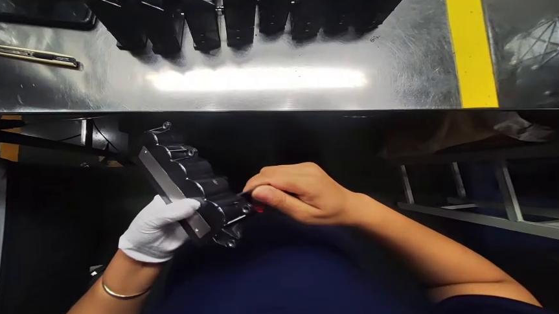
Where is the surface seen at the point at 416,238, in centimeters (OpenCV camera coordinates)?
(14.0, 11.5, 24.0)

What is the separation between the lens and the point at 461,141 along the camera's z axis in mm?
745

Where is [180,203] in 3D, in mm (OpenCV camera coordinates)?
(-95, 59, 179)

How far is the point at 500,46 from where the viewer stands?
35.2 cm

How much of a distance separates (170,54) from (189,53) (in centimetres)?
2.7

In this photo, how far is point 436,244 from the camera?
0.816 feet

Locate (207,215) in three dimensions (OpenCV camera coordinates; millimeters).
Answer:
(-66, 70, 172)

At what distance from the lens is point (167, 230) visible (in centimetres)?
20.1

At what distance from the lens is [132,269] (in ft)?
0.657

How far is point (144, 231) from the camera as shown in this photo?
0.570ft

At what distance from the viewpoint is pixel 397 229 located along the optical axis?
0.764 feet

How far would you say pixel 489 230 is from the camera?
3.310 ft

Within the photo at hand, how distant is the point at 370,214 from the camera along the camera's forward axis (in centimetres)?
21.6
